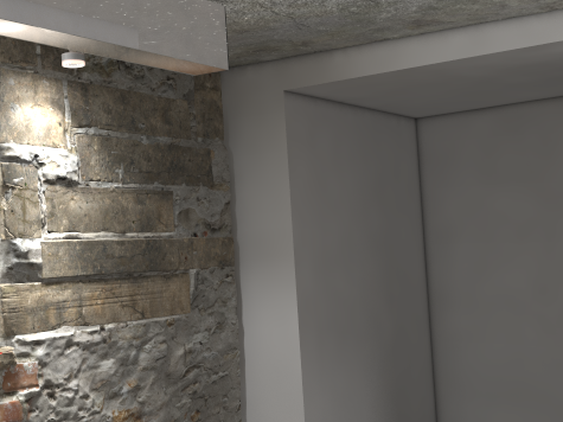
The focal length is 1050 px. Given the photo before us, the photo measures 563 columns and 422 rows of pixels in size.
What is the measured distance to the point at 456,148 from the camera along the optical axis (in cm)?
549

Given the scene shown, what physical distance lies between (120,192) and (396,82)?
4.26 feet

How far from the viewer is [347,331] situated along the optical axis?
15.6 ft

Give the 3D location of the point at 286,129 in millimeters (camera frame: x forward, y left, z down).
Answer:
(4444, -21, -343)

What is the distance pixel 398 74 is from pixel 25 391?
1.92 m

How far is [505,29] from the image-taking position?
12.9 ft

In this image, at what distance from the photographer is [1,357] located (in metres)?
3.34

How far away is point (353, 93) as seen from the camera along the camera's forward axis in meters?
4.65

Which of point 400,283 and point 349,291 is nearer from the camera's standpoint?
point 349,291

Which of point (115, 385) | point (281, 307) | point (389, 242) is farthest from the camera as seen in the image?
point (389, 242)

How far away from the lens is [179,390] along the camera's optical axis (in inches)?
163

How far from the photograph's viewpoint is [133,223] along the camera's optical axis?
398cm

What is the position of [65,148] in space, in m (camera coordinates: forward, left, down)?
(3.70, 0.75, -0.22)

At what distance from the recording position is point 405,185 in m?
5.44

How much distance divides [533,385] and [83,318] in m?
2.56

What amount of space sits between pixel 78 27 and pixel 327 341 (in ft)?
10.6

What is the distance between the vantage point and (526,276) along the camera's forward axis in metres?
5.29

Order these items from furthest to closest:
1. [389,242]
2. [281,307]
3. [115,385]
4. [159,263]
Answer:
[389,242] → [281,307] → [159,263] → [115,385]

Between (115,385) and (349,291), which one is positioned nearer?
(115,385)

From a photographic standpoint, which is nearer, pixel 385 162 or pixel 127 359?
pixel 127 359

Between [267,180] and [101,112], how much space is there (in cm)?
89

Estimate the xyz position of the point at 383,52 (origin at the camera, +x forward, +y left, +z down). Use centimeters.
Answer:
(421, -41, -63)

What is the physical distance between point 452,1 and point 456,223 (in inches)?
80.6
